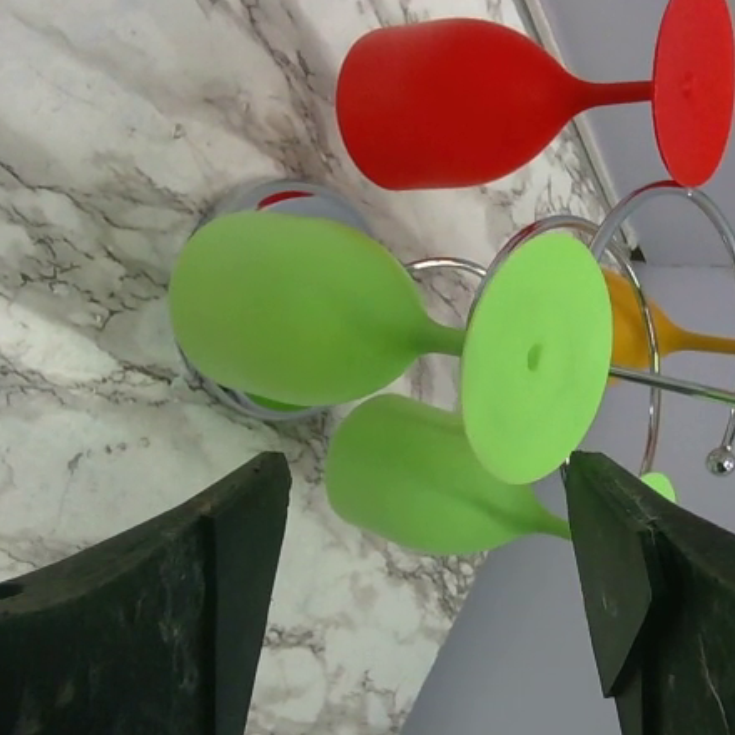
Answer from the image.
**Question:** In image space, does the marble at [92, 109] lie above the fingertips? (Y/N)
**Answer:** Y.

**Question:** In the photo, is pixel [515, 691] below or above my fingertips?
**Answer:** Below.

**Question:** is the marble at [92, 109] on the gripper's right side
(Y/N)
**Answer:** N.

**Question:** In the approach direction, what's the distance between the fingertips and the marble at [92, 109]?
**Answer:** 0.215 meters.

